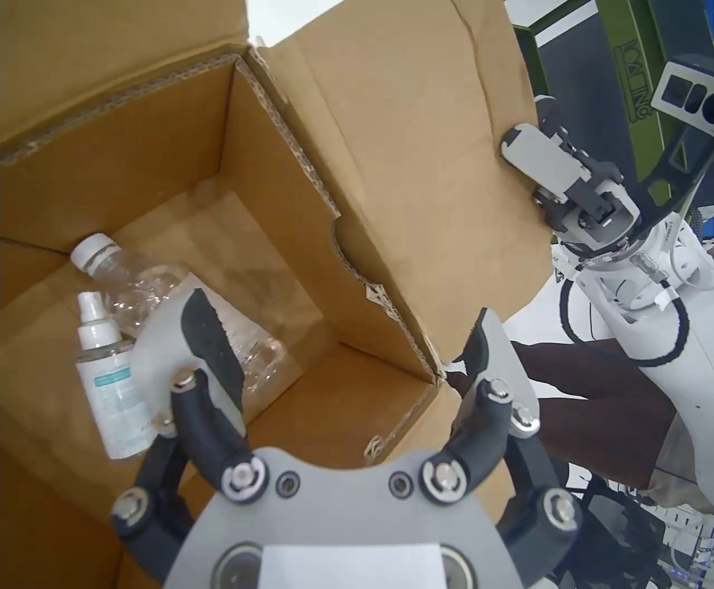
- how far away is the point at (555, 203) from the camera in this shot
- 17.1 centimeters
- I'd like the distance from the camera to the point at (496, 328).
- 10.2 centimeters
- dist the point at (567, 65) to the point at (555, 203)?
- 113.4 centimeters
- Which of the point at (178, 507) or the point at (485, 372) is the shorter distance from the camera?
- the point at (178, 507)
